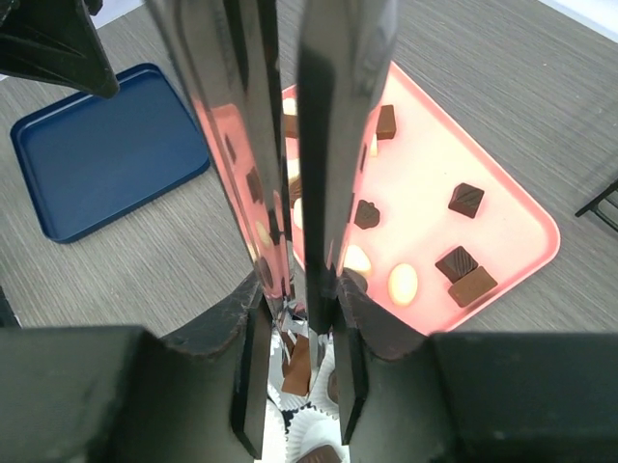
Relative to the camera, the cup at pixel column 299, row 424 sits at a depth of 27.4 cm.
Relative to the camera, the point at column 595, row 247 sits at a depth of 34.6 cm.
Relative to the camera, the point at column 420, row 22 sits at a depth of 48.2 cm.
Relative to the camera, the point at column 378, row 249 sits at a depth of 35.3 cm.
